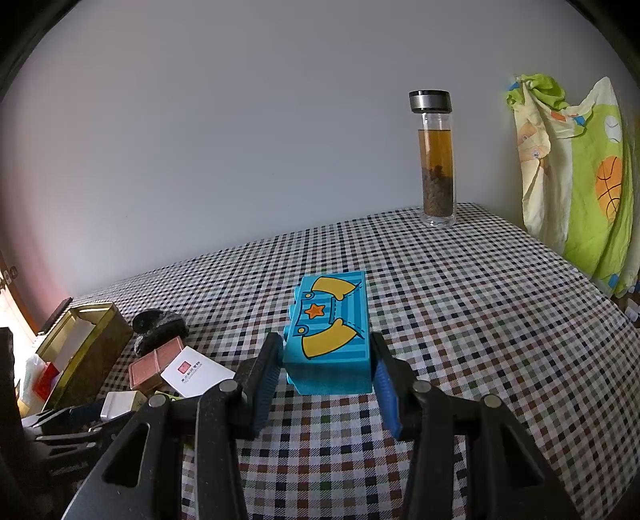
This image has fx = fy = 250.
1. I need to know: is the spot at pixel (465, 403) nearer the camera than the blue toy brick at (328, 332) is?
yes
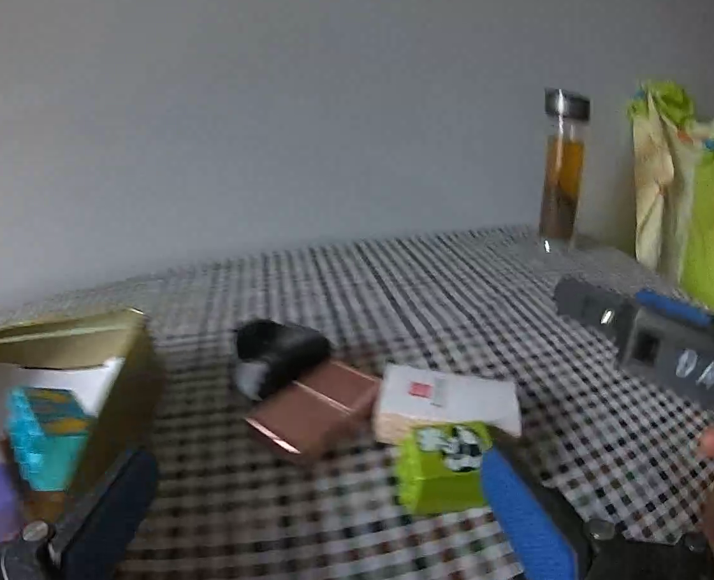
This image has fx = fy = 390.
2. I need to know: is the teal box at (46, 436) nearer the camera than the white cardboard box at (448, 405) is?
yes
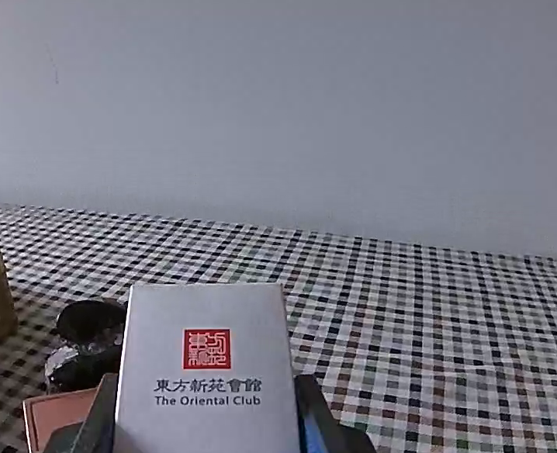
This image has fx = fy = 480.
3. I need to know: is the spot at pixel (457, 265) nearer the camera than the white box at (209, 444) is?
no
